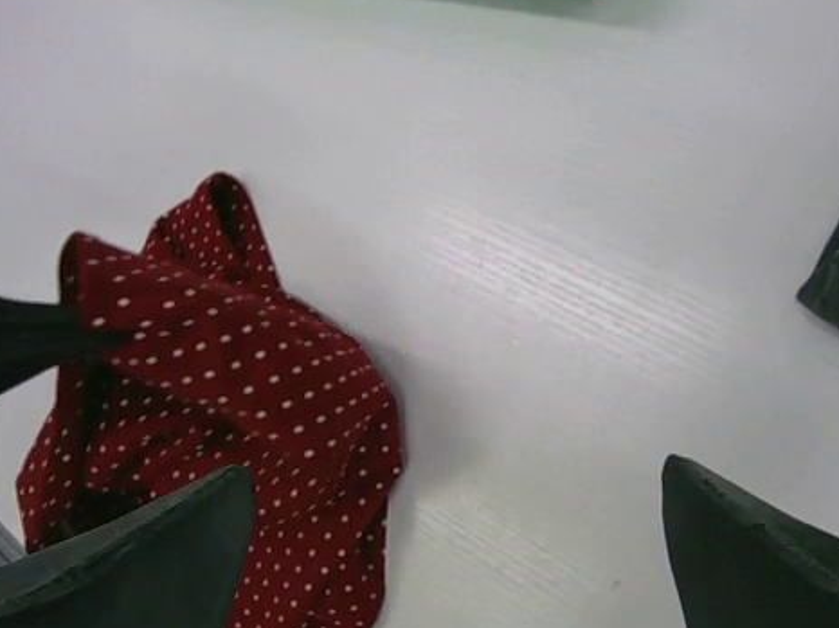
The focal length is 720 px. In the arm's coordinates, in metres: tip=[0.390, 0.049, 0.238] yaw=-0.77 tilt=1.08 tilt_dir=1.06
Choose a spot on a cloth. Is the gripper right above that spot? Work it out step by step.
Cloth: pixel (231, 371)
Where the gripper would land: (664, 474)
Offset right in the image ≈ -0.164 m
Offset up in the image ≈ 0.046 m
Image right, in the arm's axes = (cos(yaw), sin(yaw)) = (cos(-0.77), sin(-0.77)) = (0.718, -0.696)
Image up, in the arm's axes = (-sin(yaw), cos(yaw)) = (0.696, 0.718)
Move = offset right * image right + offset up * image up = -0.164 * (0.718, -0.696) + 0.046 * (0.696, 0.718) = (-0.086, 0.147) m
Goal = tip + move = (0.390, 0.049) + (-0.086, 0.147) = (0.304, 0.196) m
Length of the move = sqrt((-0.086)^2 + 0.147^2) = 0.170 m
Lined up (within 0.02 m)? 0.170 >= 0.02, so no
